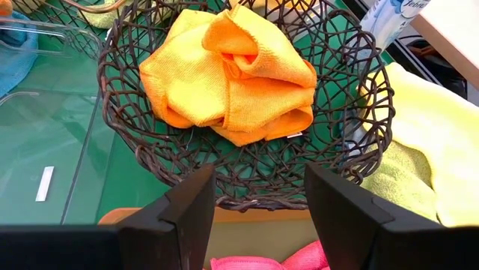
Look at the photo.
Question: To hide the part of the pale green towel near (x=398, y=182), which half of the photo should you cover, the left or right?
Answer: right

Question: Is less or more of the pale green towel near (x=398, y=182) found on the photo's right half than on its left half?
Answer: more

